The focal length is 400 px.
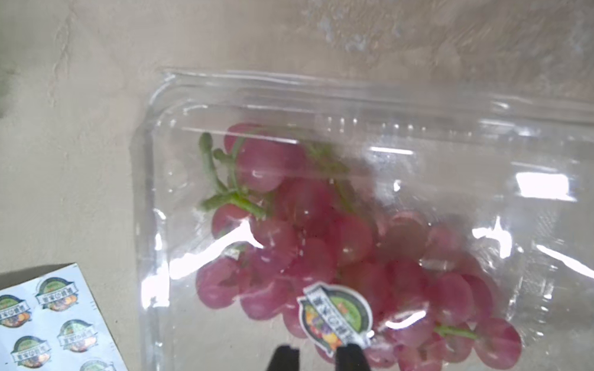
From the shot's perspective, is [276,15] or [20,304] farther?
[20,304]

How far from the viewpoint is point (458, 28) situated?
0.497 feet

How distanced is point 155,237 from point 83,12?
0.353ft

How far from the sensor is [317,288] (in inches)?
6.29

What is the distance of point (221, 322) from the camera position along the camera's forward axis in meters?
0.224

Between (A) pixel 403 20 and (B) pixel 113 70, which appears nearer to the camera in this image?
(A) pixel 403 20

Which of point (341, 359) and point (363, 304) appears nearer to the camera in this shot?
point (341, 359)

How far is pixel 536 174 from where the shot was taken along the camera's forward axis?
16.2 cm

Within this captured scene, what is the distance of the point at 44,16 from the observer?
18.9 cm

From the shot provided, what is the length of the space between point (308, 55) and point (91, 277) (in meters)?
0.168

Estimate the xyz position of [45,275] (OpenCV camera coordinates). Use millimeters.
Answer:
(-141, 46, 239)

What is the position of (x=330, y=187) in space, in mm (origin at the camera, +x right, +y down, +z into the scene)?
(15, 0, 173)

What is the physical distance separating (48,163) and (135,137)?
0.054 m

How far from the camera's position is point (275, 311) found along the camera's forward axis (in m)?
0.167

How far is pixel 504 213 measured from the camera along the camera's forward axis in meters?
0.170

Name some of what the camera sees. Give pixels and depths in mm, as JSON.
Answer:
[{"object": "red-grape box", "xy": [555, 255], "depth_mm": 170}, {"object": "sticker", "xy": [335, 317], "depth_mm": 160}]

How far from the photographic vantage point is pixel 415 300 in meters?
0.162

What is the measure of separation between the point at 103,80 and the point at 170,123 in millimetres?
37
